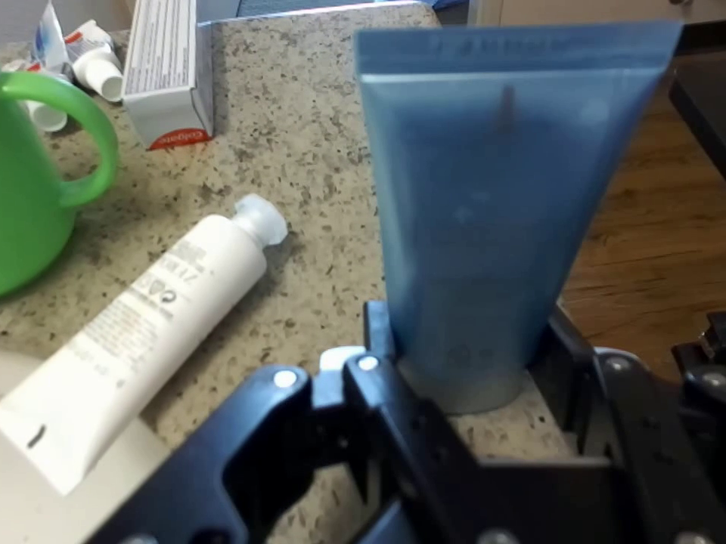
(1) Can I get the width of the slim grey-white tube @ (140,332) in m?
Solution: Close to 0.031 meters.
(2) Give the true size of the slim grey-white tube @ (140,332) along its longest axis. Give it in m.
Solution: Looks like 0.113 meters.
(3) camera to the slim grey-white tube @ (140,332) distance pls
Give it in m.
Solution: Roughly 0.176 meters.
